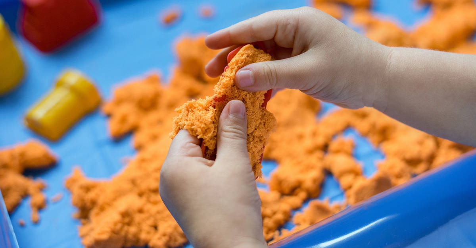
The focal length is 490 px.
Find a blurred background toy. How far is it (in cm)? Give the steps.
Location: (62, 105)
Edges: (33, 130), (90, 80)
Size in pixels = √((90 − 33)² + (130 − 80)²) = 76 px
Physical size ≈ 6.2 cm
Distance from the camera = focal length × physical size ÷ size in pixels = 490 × 6.2 ÷ 76 = 40.0 cm
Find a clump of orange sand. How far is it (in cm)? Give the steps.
Location: (215, 104)
Edges: (204, 156), (263, 51)
Size in pixels = √((263 − 204)² + (156 − 51)²) = 120 px
Physical size ≈ 6.6 cm
Distance from the camera = focal length × physical size ÷ size in pixels = 490 × 6.6 ÷ 120 = 26.9 cm
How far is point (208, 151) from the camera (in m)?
0.262
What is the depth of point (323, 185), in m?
0.354
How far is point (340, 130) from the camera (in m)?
0.378
